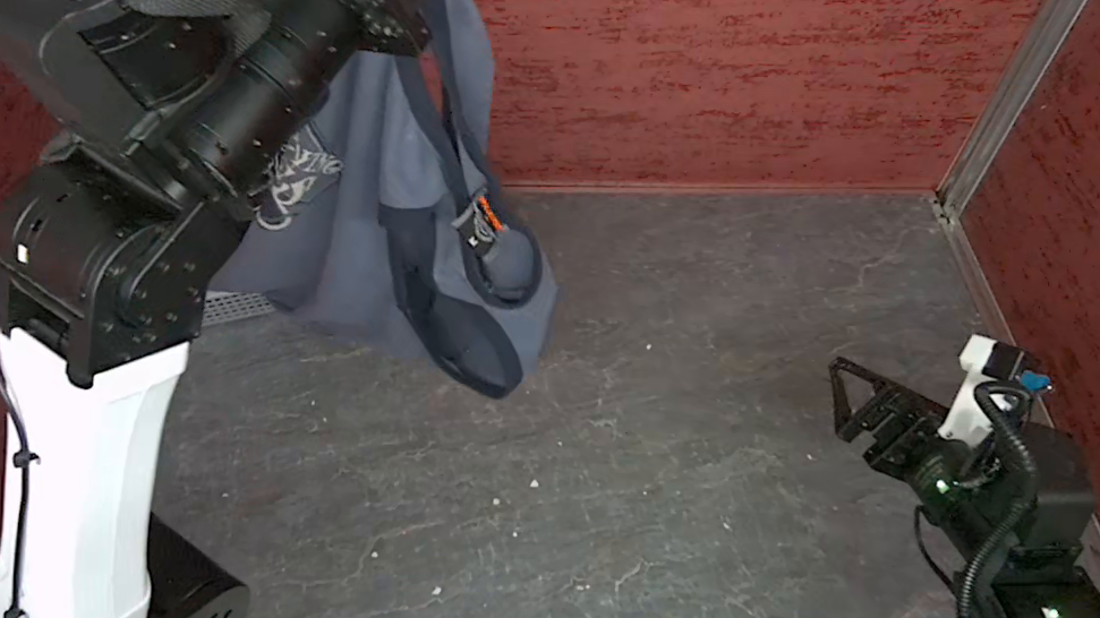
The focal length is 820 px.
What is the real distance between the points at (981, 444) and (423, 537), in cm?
55.8
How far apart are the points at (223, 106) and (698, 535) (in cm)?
73.7
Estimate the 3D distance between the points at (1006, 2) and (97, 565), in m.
1.139
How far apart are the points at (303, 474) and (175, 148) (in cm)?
67.4
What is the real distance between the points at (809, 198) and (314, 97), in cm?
101.5
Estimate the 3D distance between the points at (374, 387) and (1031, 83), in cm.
95.7
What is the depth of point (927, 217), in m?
1.226
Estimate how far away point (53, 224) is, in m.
0.325
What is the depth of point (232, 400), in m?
1.004
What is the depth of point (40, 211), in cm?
32.9
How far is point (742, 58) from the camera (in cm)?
108.7
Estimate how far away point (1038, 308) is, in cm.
109.2
